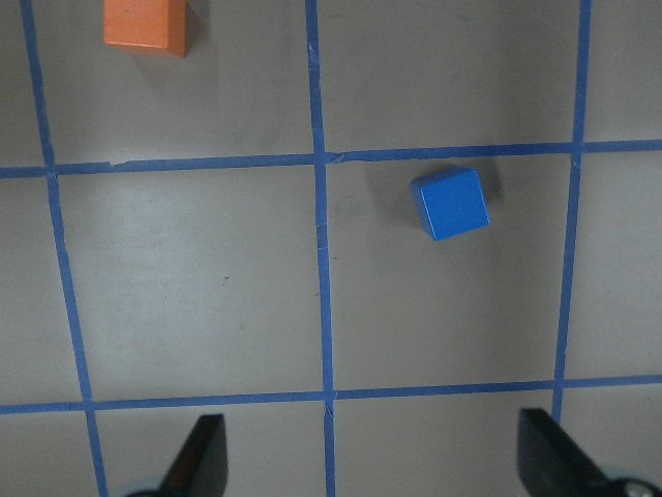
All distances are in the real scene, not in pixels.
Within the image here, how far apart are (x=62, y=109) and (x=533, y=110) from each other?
1.387 feet

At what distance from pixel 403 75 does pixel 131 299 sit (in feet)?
1.09

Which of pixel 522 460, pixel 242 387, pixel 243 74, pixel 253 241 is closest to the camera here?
pixel 522 460

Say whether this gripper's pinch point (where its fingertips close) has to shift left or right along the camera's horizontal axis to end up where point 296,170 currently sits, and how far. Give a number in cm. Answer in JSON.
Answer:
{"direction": "left", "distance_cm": 4.6}

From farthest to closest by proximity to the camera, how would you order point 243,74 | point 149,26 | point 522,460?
point 243,74 > point 149,26 > point 522,460

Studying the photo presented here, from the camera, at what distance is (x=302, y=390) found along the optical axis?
0.49m

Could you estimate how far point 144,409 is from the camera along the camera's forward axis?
49.5 cm

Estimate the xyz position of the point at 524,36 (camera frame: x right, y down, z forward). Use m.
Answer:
(0.169, -0.186, 0.422)

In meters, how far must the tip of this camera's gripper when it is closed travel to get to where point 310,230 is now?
0.31

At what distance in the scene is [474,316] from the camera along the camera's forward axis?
48.0 centimetres

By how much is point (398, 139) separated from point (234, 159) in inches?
5.97

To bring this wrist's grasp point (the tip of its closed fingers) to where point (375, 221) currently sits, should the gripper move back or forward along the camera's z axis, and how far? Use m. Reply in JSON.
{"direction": "forward", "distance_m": 0.296}

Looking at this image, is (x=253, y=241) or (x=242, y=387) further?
(x=242, y=387)

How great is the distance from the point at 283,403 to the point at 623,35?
0.47m

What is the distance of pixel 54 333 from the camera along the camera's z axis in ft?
1.56

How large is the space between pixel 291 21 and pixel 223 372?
33.8 centimetres

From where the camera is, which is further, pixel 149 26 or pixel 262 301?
pixel 262 301

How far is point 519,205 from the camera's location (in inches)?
17.94

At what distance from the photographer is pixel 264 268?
464 mm

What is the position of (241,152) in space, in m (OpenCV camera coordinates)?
(-0.084, -0.087, 0.439)

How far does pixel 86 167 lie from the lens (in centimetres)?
43.9

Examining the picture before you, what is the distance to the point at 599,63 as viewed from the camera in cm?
42.9

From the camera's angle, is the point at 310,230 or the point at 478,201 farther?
the point at 310,230

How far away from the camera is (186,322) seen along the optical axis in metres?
0.47

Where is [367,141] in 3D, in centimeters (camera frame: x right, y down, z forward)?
(3.2, -9.8, 44.0)

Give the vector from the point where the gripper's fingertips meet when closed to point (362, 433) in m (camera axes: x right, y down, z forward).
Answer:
(0.019, 0.137, 0.347)

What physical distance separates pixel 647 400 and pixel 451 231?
0.996 ft
